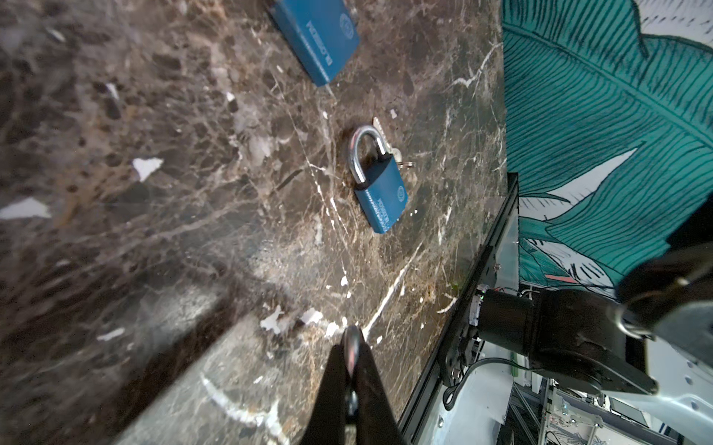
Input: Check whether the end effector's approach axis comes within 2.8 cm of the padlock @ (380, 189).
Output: Nope
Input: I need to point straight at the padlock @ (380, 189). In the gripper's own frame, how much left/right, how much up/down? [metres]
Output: It's 0.021 m to the right and 0.032 m up in the gripper's frame.
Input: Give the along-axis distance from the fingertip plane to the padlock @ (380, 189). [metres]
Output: 0.082 m along the approach axis.
